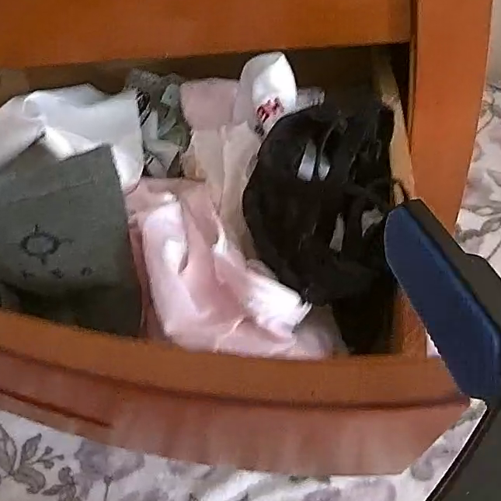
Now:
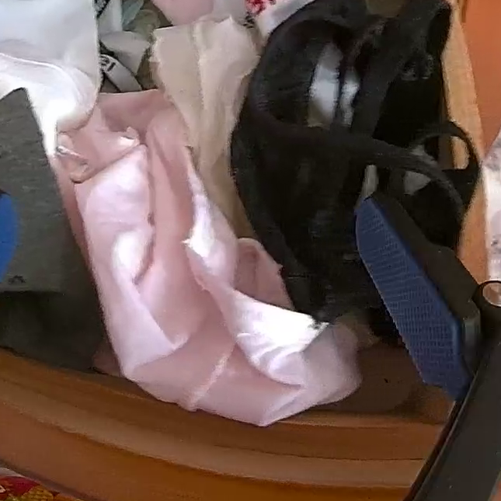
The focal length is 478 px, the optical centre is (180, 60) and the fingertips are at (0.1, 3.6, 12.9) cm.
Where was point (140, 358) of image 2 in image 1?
[178, 320]
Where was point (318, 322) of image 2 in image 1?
[305, 302]
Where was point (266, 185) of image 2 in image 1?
[267, 219]
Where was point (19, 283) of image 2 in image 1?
[88, 274]
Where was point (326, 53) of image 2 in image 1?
[308, 147]
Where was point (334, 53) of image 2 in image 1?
[313, 147]
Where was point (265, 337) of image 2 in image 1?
[267, 305]
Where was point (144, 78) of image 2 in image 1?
[174, 170]
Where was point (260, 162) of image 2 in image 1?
[263, 206]
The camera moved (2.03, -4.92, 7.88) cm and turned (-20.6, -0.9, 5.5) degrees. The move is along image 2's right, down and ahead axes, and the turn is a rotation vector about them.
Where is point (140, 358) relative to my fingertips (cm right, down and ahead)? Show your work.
Match in image 1: (178, 320)
Lens distortion: significant, but it mostly cancels in the depth
With the camera's turn undone = (178, 320) rotated by (20.6, 0.9, -5.5) degrees = (200, 126)
Shift in y = 126 − 358 = -232 px
Pixels from centre = 126 − 60 = 66 px
Depth = (focal length × move down − pixels from centre × move ahead) ÷ shift = (478 × (-4.92) − 66 × 7.88) ÷ (-232) = (-2351.76 − 520.08) ÷ (-232) = -2871.84 ÷ (-232) = 12.4 cm
Right of the camera ≈ -1.2 cm
Down from the camera ≈ 9.0 cm
From the fingertips = (right, down, depth) − fingertips = (-1.2, 9.0, 12.4) − (0.1, 3.6, 12.9) = (-1.3, 5.4, -0.5) cm
Would the fingertips close on that exact spot? no
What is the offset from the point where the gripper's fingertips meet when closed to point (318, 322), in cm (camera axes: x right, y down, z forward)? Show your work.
Match in image 1: (305, 302)
Lens distortion: significant, but it mostly cancels in the depth
With the camera's turn undone = (305, 302) rotated by (20.6, 0.9, -5.5) degrees = (313, 101)
Shift in y = 101 − 322 = -221 px
Pixels from centre = 101 − 60 = 41 px
Depth = (focal length × move down − pixels from centre × move ahead) ÷ shift = (478 × (-4.92) − 41 × 7.88) ÷ (-221) = (-2351.76 − 323.08) ÷ (-221) = -2674.84 ÷ (-221) = 12.1 cm
Right of the camera ≈ 4.1 cm
Down from the camera ≈ 7.7 cm
From the fingertips = (right, down, depth) − fingertips = (4.1, 7.7, 12.1) − (0.1, 3.6, 12.9) = (4.0, 4.1, -0.8) cm
Would the fingertips close on that exact spot? no
